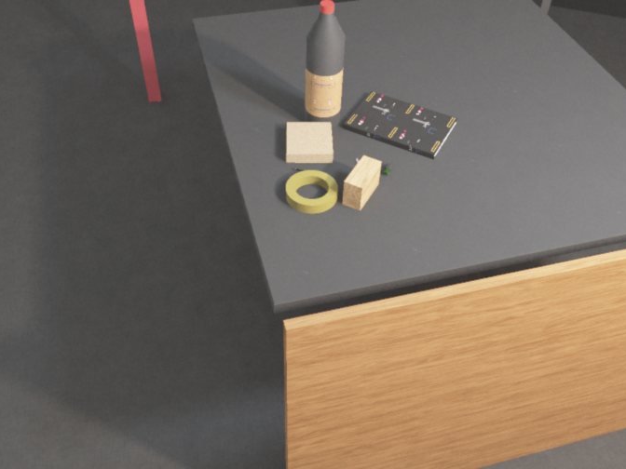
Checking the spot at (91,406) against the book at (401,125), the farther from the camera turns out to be the spot at (91,406).
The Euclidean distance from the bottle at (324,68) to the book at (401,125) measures 0.25 m.
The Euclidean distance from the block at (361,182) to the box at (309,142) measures 0.22 m.
